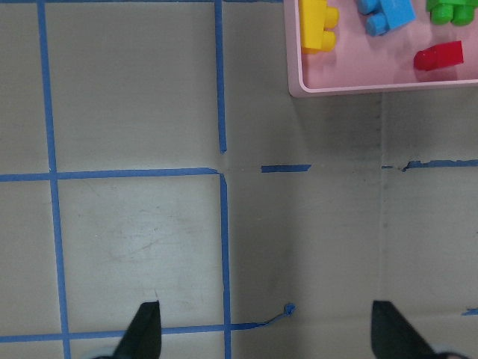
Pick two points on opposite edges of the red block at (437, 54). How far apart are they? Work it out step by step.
True size ≈ 3.0 cm
Endpoints: (435, 45), (440, 67)
Apparent size = √((440 − 435)² + (67 − 45)²) = 23 px
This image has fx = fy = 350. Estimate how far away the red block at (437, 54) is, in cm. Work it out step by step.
Depth = focal length × true size / apparent size = 350 × 3.0 / 23 = 45.7 cm
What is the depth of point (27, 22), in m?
0.463
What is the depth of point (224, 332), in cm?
53.7
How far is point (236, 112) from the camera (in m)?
0.499
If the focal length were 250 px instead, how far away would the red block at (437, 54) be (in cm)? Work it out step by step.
Depth = focal length × true size / apparent size = 250 × 3.0 / 23 = 32.6 cm
